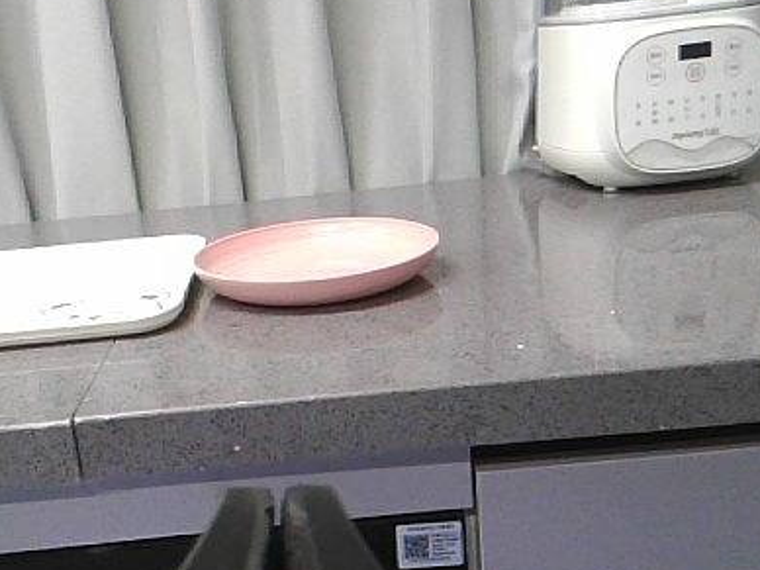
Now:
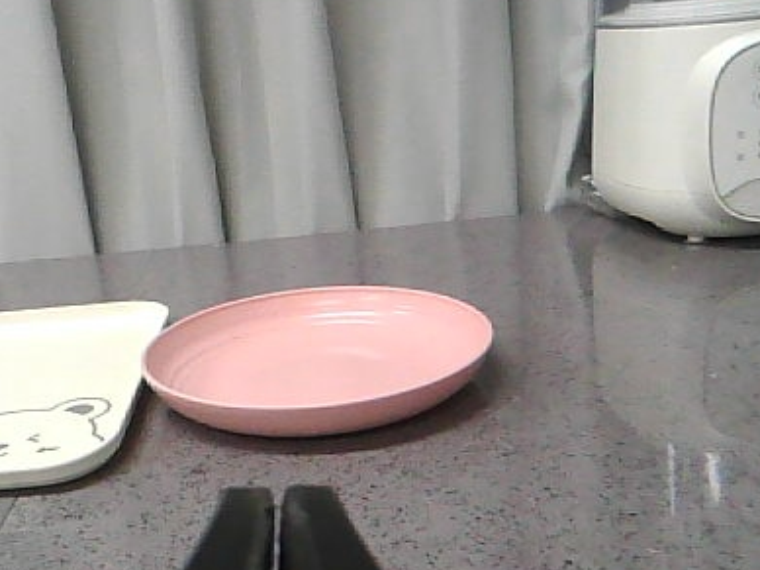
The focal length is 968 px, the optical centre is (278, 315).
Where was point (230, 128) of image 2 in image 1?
[248, 109]
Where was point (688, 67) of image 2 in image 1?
[598, 55]
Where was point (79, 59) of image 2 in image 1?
[128, 54]
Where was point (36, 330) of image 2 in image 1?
[105, 256]
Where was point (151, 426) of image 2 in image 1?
[201, 304]
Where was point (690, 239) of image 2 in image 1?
[606, 189]
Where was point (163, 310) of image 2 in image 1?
[202, 240]
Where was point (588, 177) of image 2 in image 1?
[536, 146]
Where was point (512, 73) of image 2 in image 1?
[474, 64]
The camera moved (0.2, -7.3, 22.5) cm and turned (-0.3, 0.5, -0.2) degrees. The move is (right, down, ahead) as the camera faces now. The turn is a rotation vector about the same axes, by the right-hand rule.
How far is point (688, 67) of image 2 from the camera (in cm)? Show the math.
Same point in image 1: (598, 55)
Lens distortion: small
Corrected for the turn = (598, 55) rotated by (0.3, -0.5, 0.2) degrees = (590, 51)
Disparity in x = 590 - 688 = -98 px
Pixels from centre = 590 - 278 = 312 px
Depth = (focal length × move right - pixels from centre × move ahead) / disparity = (968 × 0.2 - 312 × 22.5) / (-98) = (193.6 - 7020) / (-98) = -6826.4 / (-98) = 69.7 cm
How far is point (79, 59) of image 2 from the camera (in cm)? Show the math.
Same point in image 1: (128, 54)
Lens distortion: small
Corrected for the turn = (128, 54) rotated by (0.3, -0.5, 0.2) degrees = (120, 48)
Disparity in x = 120 - 79 = 41 px
Pixels from centre = 120 - 278 = -158 px
Depth = (focal length × move right - pixels from centre × move ahead) / disparity = (968 × 0.2 - (-158) × 22.5) / 41 = (193.6 - (-3555)) / 41 = 3748.6 / 41 = 91.4 cm
